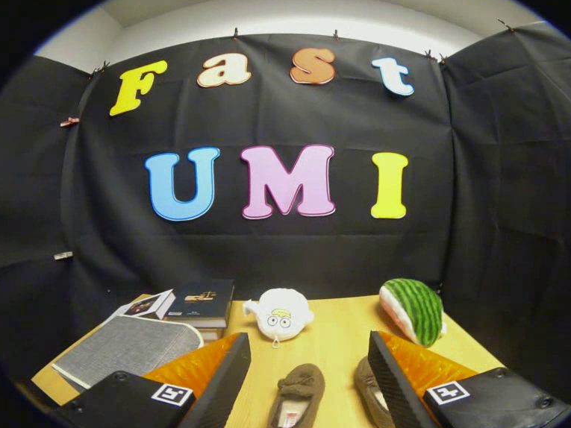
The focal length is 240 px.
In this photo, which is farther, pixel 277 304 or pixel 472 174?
pixel 472 174

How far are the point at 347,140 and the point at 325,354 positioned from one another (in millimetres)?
875

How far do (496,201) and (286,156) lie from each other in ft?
2.908

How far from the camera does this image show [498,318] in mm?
614

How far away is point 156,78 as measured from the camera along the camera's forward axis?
867 mm

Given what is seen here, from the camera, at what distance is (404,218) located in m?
0.978

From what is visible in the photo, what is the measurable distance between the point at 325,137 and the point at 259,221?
46.2cm

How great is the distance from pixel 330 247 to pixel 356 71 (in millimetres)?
921

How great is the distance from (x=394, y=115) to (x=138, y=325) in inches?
47.88

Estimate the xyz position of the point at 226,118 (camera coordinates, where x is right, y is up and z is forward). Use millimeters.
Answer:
(-246, 442, 907)

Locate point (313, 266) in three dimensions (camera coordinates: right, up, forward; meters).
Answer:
(0.112, -0.248, 0.983)

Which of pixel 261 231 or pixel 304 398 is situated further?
pixel 261 231

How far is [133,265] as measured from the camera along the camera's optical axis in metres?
0.958

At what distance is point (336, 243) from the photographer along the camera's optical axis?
979 millimetres

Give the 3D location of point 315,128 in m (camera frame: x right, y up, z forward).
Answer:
(0.110, 0.395, 0.925)

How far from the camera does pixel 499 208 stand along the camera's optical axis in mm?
704

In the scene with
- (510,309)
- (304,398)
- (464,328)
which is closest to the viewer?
(304,398)

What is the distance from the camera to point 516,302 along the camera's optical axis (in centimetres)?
54.6

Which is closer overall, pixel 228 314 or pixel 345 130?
pixel 228 314

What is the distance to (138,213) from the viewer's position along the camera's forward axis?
3.085 ft

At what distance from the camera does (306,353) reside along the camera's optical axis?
0.519 m

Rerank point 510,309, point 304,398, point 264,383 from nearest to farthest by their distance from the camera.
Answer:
point 304,398, point 264,383, point 510,309

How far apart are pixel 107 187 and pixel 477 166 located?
5.487 ft
